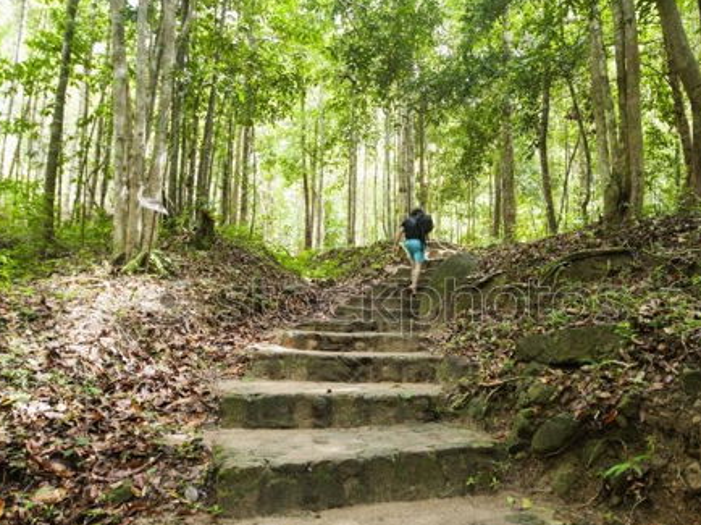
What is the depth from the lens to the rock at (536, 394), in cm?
349.4
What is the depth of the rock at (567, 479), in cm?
304.1
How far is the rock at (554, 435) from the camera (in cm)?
317.0
